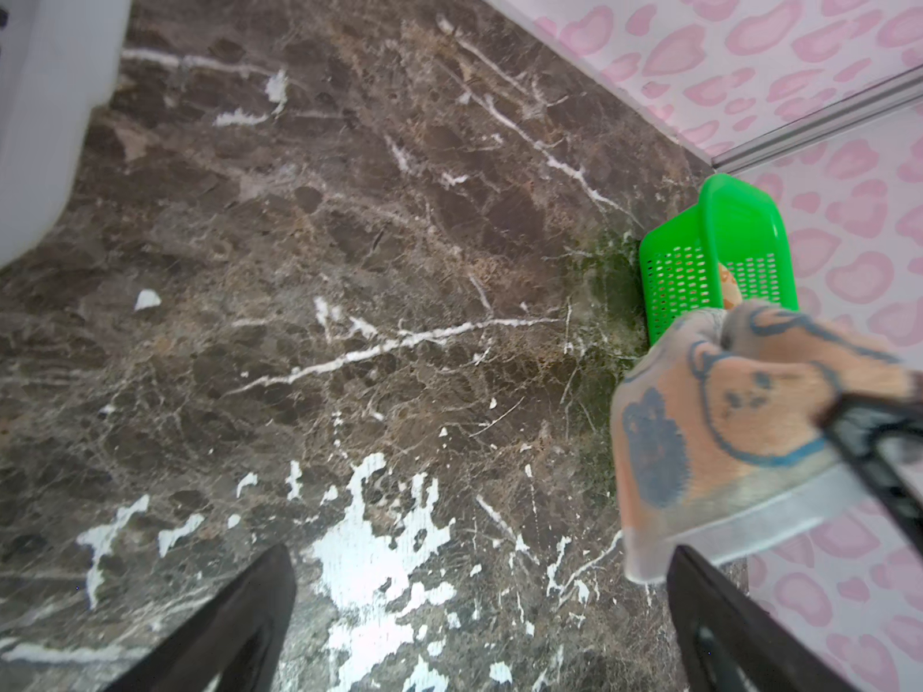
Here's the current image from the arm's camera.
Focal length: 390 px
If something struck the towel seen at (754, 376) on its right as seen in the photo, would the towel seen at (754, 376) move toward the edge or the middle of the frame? the middle
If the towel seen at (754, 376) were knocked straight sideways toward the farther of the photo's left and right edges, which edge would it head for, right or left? left
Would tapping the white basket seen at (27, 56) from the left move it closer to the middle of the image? yes
